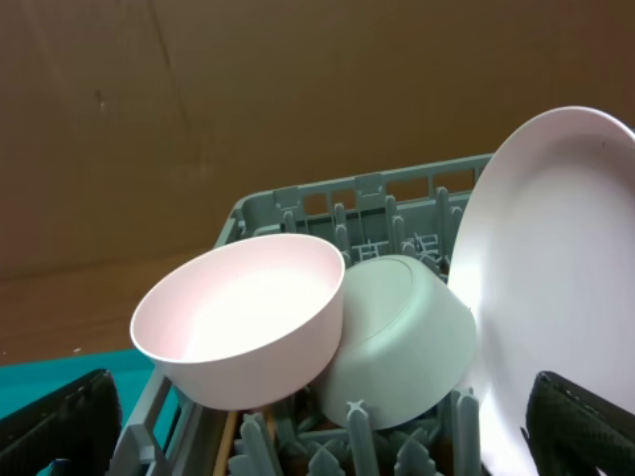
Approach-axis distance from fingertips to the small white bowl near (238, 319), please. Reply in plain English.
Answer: About 144 mm, forward only.
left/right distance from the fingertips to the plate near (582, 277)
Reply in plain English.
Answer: It's 128 mm right.
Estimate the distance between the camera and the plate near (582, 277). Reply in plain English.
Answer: That's 210 mm.
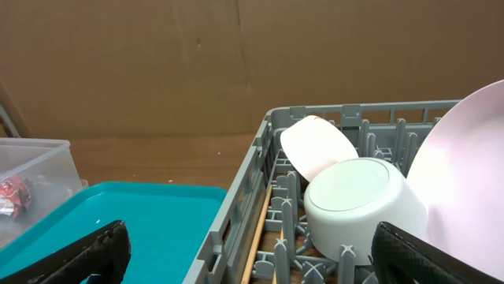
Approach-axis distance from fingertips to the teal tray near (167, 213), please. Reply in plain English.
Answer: About 243 mm, forward only.
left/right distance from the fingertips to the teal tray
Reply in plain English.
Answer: It's 131 mm left.
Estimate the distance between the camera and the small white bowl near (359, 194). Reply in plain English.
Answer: That's 224 mm.
